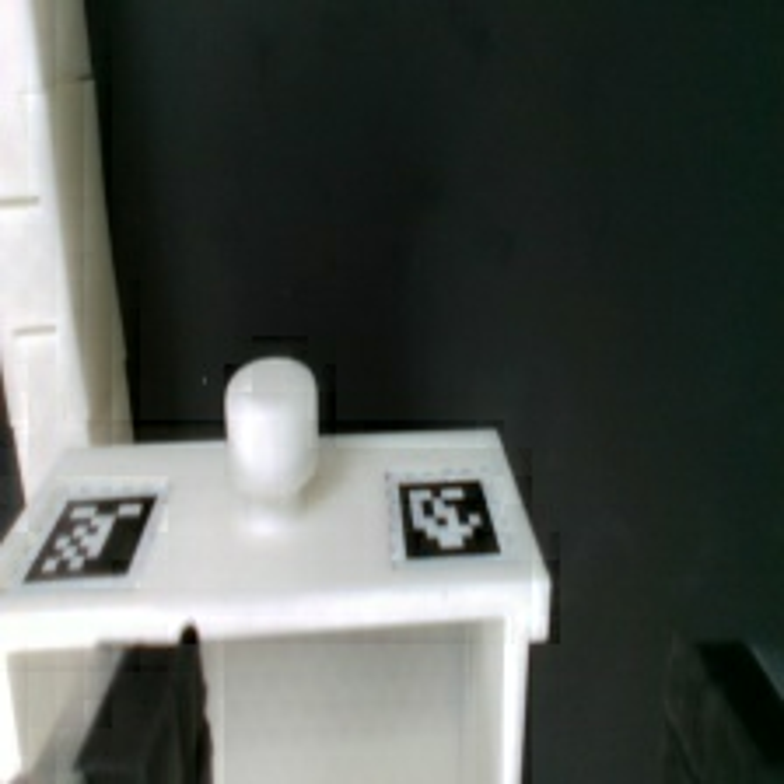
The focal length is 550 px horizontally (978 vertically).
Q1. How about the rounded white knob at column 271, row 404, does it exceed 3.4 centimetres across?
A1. No

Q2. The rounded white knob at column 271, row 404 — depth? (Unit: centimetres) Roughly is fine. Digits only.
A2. 11

